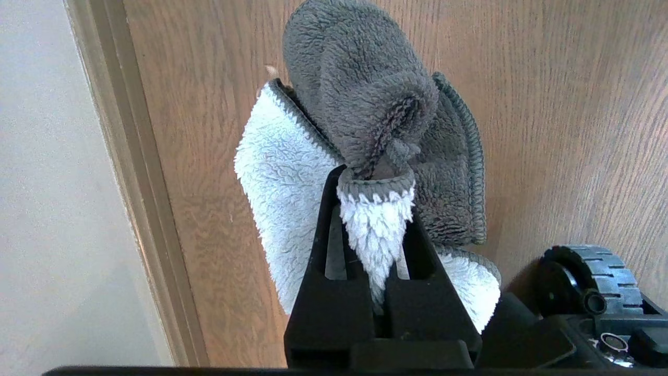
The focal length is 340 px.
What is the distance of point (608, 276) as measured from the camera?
1.272 ft

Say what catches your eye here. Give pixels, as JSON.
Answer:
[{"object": "floor", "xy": [548, 104]}, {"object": "cloth", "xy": [366, 104]}]

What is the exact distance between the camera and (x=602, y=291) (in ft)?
1.226

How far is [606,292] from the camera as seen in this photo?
37.3cm

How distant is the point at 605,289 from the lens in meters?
0.375
